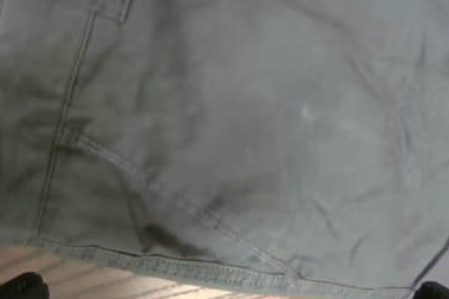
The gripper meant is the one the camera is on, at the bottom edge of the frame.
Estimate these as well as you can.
fingertips to the grey fabric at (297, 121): 5.3 inches
